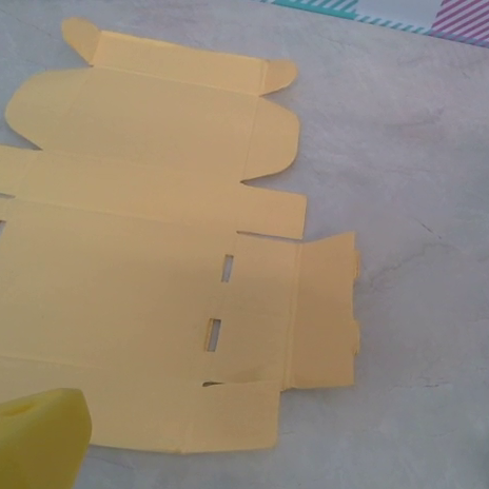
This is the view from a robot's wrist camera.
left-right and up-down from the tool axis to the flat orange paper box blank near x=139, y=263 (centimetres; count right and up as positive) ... [-10, -5]
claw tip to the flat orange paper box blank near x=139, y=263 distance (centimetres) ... 19
